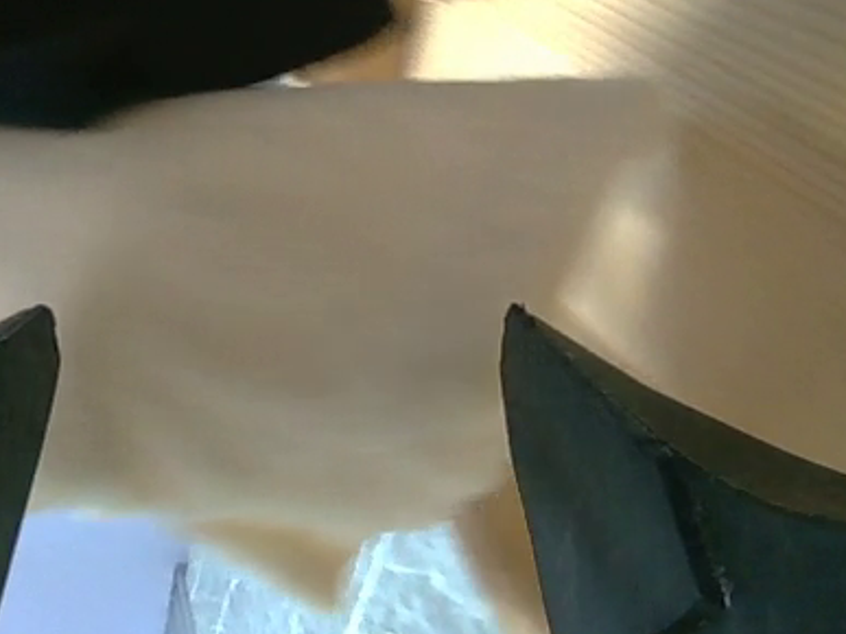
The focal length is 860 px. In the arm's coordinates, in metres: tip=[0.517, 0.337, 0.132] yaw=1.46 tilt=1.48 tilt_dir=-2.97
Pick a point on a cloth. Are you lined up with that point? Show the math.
Cloth: pixel (248, 298)
Going straight down, the gripper lands at: (788, 375)
Offset right in the picture: about -0.025 m
Offset up in the picture: about 0.013 m
Picture right, in the arm's axes = (cos(yaw), sin(yaw)) = (cos(1.46), sin(1.46)) = (0.111, 0.994)
Picture up, in the arm's axes = (-sin(yaw), cos(yaw)) = (-0.994, 0.111)
Move = offset right * picture right + offset up * picture up = -0.025 * (0.111, 0.994) + 0.013 * (-0.994, 0.111) = (-0.016, -0.023) m
New position = tip + move = (0.517, 0.337) + (-0.016, -0.023) = (0.501, 0.314) m
Distance to move = sqrt((-0.016)^2 + (-0.023)^2) = 0.028 m
Lined up (within 0.02 m)? 0.028 >= 0.02, so no
